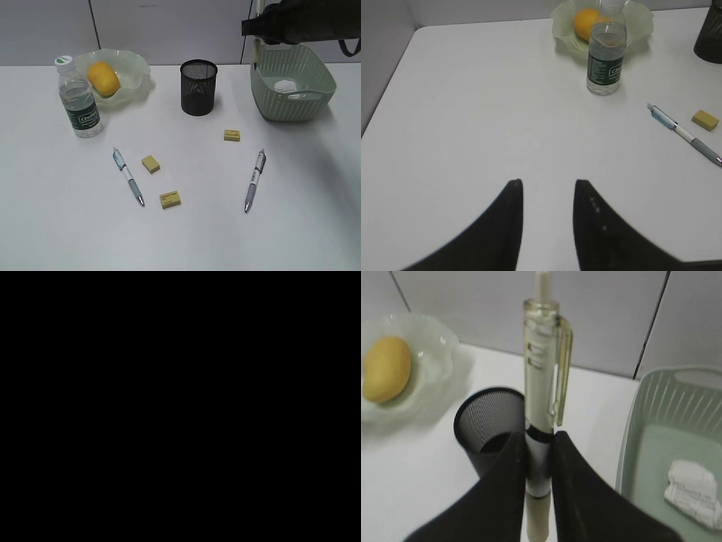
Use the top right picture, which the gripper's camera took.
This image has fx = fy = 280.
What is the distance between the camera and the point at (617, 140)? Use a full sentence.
Measured from the camera, the point at (617, 140) is 17.0 in away.

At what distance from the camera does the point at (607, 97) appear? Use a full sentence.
From the lens, the point at (607, 97) is about 19.6 in away.

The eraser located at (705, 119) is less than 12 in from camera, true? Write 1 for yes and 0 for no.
0

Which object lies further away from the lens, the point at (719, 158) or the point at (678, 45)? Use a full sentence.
Of the two, the point at (719, 158) and the point at (678, 45), the farther is the point at (678, 45).

